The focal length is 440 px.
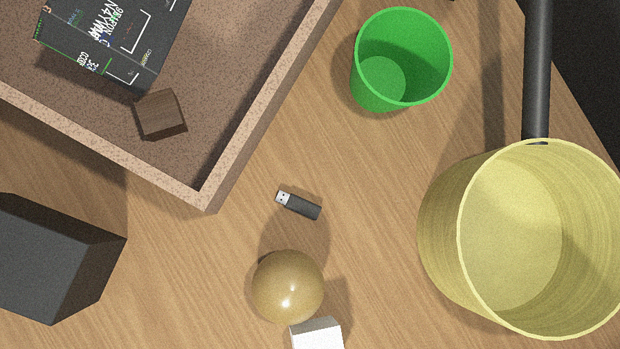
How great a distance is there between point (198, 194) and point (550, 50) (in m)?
0.315

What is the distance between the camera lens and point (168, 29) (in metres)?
0.349

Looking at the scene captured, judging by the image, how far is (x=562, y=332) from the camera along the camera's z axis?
0.371m

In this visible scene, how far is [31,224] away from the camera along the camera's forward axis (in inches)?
12.28

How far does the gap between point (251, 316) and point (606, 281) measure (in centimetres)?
33.0

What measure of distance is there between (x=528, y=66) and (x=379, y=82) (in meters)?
0.141

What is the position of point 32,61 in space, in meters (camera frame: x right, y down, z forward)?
(-0.264, -0.107, 0.416)

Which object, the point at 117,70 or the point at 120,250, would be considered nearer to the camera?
the point at 117,70

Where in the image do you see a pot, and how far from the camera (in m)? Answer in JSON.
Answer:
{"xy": [528, 220], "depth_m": 0.466}

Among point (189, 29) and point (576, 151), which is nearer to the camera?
point (576, 151)

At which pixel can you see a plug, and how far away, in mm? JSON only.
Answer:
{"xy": [298, 205], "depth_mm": 428}

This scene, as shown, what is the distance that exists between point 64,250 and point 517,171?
0.433 m

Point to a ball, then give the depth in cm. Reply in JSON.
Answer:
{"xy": [288, 287], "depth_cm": 36.4}

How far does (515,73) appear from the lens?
0.486 m

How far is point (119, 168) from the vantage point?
420 millimetres

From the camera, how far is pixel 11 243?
30.9 cm

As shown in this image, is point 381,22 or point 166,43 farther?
point 381,22

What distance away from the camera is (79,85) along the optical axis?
1.377 feet

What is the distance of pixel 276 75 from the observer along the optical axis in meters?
0.326

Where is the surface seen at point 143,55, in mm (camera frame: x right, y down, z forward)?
(-125, -89, 329)

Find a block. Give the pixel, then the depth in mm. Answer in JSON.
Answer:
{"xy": [160, 114], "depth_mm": 392}
